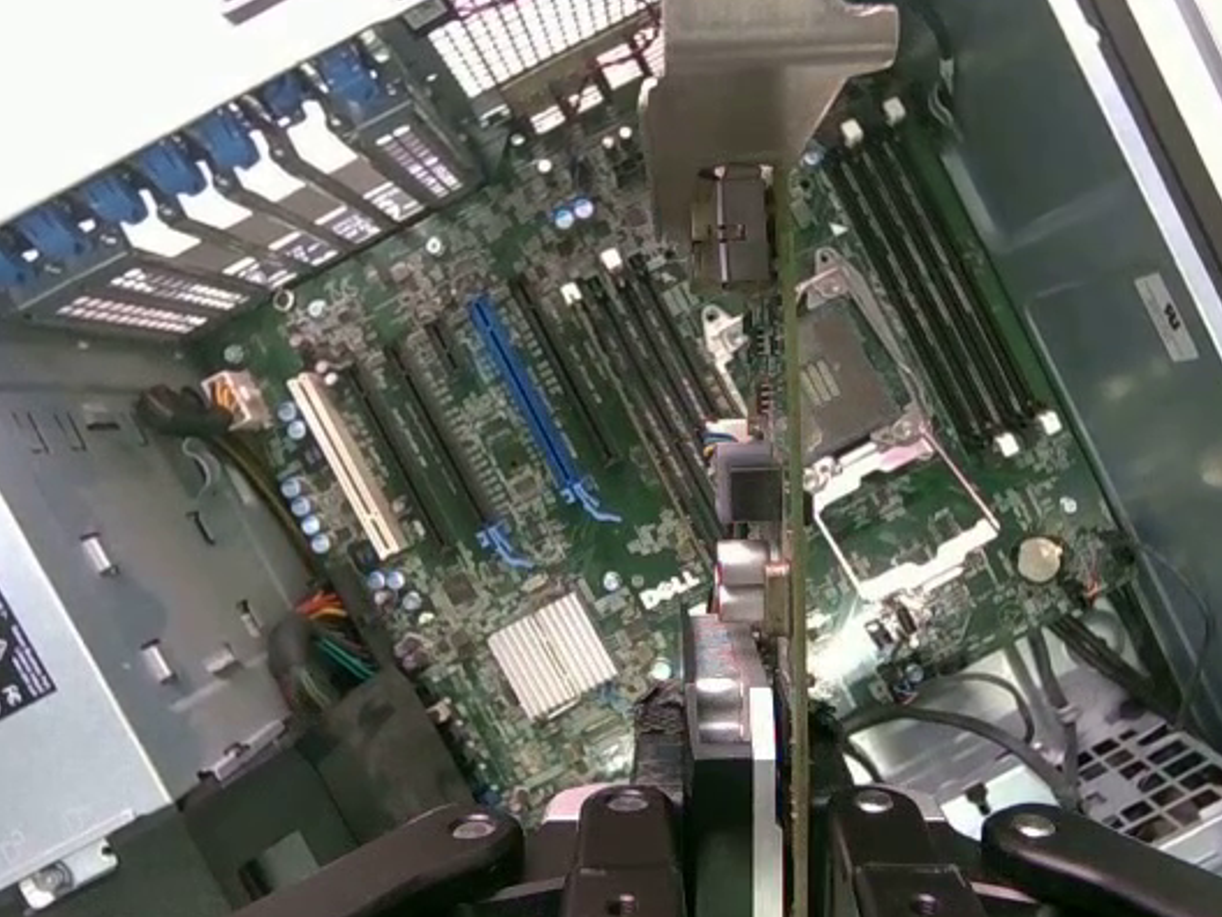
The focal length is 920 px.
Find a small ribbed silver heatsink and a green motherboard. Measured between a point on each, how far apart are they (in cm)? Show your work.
Small ribbed silver heatsink: at (554, 651), depth ≈ 39.9 cm
Green motherboard: at (452, 471), depth ≈ 39.8 cm
Gap in the image plane ≈ 9.1 cm
Depth gap = 39.9 - 39.8 = 0.1 cm
Distance = √(gap in the image plane² + depth gap²) = √(9.1² + 0.1²) = 9.1 cm
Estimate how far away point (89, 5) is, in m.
0.408
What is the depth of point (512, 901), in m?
0.100
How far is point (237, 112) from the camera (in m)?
0.273
